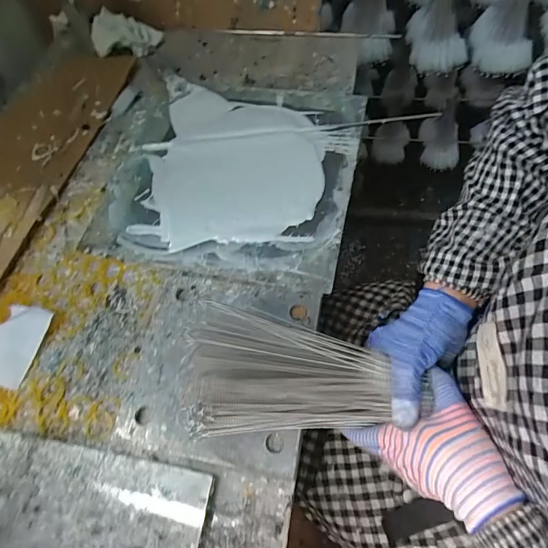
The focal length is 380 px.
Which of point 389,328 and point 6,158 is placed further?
point 6,158

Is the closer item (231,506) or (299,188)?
(231,506)

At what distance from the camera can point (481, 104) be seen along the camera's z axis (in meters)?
1.10

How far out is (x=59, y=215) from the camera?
529 millimetres

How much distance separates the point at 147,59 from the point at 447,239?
56.0 centimetres

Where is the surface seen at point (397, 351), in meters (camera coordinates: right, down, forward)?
(0.119, 0.075, 0.367)

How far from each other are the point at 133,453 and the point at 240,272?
8.83 inches

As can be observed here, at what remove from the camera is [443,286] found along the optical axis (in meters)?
0.38

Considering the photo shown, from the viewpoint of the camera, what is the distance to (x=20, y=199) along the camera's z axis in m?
0.53

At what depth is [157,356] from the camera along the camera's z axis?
1.391 ft

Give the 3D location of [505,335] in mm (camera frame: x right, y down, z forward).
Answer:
(167, 44, 275)

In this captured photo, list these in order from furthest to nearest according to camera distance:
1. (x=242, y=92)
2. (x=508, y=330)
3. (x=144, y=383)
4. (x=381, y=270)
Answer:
1. (x=381, y=270)
2. (x=242, y=92)
3. (x=144, y=383)
4. (x=508, y=330)

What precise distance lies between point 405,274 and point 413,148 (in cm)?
39.3

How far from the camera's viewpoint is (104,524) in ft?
1.15

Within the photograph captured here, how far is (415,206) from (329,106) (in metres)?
0.78

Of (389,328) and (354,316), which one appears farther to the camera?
(354,316)

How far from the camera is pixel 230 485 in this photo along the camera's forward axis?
0.37m

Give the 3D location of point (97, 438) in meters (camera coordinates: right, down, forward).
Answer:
(-0.183, 0.171, 0.396)

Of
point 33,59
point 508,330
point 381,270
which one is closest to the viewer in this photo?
point 508,330

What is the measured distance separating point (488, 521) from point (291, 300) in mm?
265

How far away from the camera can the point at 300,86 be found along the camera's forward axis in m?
0.62

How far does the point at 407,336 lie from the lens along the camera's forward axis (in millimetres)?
369

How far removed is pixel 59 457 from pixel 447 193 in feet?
4.13
